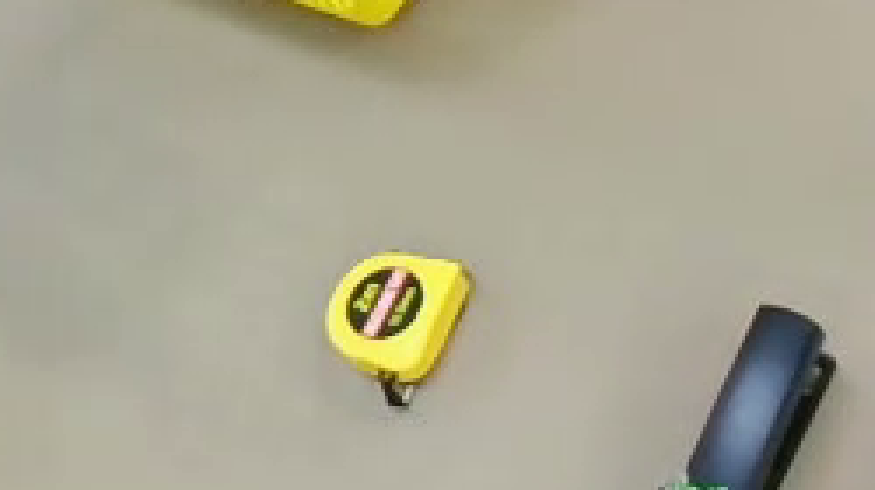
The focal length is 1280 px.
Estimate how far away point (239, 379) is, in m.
0.663
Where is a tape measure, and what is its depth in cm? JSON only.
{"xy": [393, 316], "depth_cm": 58.2}
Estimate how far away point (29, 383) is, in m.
0.735
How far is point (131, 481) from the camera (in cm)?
65.7
